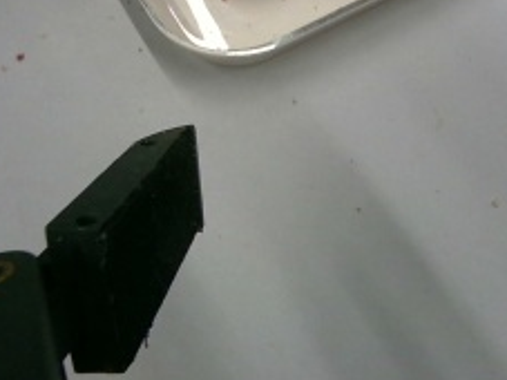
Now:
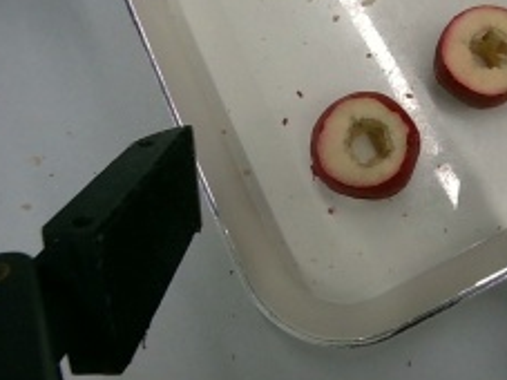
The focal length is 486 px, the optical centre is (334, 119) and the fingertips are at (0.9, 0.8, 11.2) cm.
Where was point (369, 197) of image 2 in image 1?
out of view
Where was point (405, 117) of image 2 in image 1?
out of view
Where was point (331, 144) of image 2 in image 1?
out of view
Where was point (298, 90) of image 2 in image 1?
out of view
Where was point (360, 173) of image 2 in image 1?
out of view
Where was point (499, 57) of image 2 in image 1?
out of view
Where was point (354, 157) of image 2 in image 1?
out of view
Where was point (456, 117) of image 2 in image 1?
out of view
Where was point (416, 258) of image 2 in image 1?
[294, 25]
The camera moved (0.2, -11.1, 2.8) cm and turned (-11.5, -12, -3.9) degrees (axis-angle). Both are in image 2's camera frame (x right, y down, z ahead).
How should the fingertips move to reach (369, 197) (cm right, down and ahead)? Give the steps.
Match in image 1: out of view, so can't triangulate
Estimated depth ≈ 13.6 cm
Right of the camera = (x - centre x) × depth / focal length = (369 - 334) × 13.6 / 486 = 1.0 cm
Down from the camera = (y - centre y) × depth / focal length = (197 - 119) × 13.6 / 486 = 2.2 cm
Offset = (right, down, depth) - fingertips = (1.0, 2.2, 13.6) - (0.9, 0.8, 11.2) = (0.1, 1.4, 2.4) cm
Is that point where the fingertips would close? no
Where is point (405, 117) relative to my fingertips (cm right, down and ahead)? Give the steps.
Match in image 1: out of view, so can't triangulate
Estimated depth ≈ 13.4 cm
Right of the camera = (x - centre x) × depth / focal length = (405 - 334) × 13.4 / 486 = 2.0 cm
Down from the camera = (y - centre y) × depth / focal length = (117 - 119) × 13.4 / 486 = -0.1 cm
Offset = (right, down, depth) - fingertips = (2.0, -0.1, 13.4) - (0.9, 0.8, 11.2) = (1.1, -0.9, 2.2) cm
Is that point where the fingertips would close? no
